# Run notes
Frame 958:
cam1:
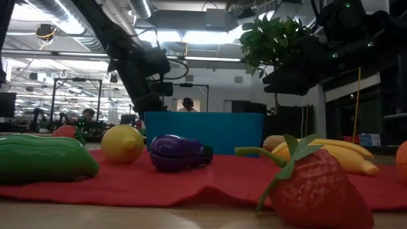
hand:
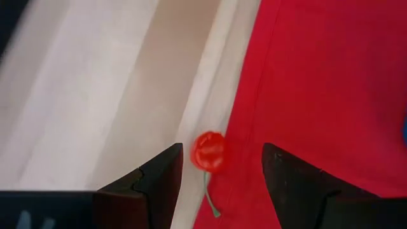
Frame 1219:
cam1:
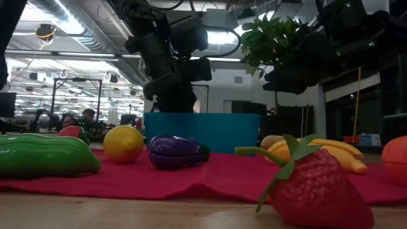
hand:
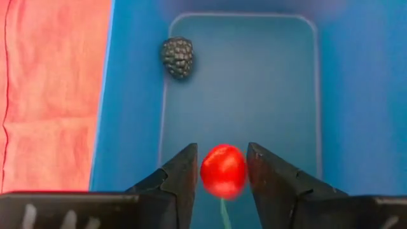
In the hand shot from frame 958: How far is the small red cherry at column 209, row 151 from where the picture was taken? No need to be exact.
The depth is 12 cm.

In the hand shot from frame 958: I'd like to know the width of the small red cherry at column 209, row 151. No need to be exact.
roughly 2 cm

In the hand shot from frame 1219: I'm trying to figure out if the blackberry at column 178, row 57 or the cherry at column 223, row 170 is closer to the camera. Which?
The cherry sits closer.

